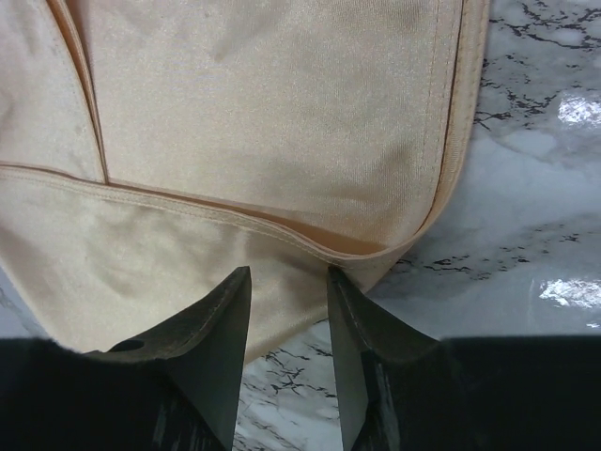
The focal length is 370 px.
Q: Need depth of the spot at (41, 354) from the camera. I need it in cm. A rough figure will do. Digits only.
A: 4
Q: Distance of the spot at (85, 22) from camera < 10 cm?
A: No
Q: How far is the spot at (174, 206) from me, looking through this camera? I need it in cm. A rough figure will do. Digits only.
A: 18
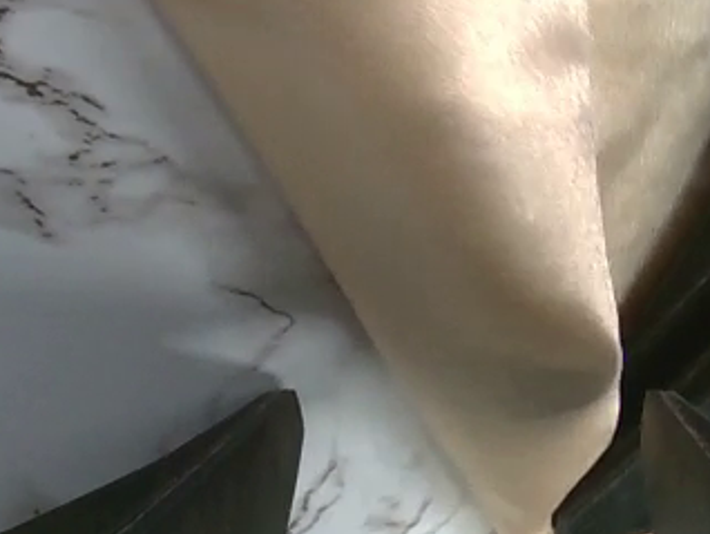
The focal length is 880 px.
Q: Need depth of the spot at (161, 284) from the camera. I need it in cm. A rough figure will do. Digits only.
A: 13
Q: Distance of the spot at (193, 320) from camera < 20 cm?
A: Yes
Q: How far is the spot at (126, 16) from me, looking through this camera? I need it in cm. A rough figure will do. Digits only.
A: 11
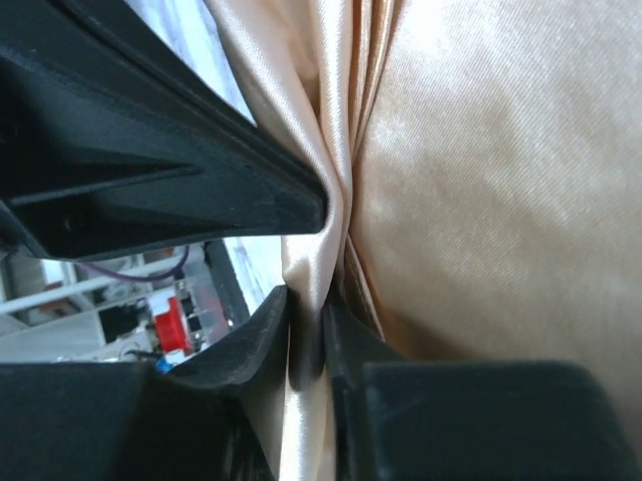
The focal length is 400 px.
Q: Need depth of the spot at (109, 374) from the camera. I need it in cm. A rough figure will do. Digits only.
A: 3
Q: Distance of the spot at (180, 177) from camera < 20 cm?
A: Yes
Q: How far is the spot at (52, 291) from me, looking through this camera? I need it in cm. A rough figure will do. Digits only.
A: 189
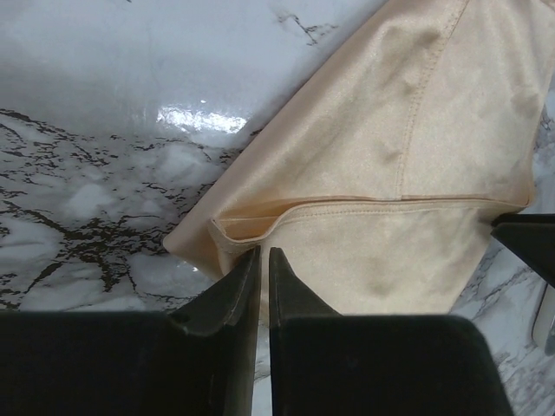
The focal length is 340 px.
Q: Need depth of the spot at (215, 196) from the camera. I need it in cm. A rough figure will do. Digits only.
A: 15
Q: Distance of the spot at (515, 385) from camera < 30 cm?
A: No
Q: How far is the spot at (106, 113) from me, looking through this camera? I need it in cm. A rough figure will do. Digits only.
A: 12
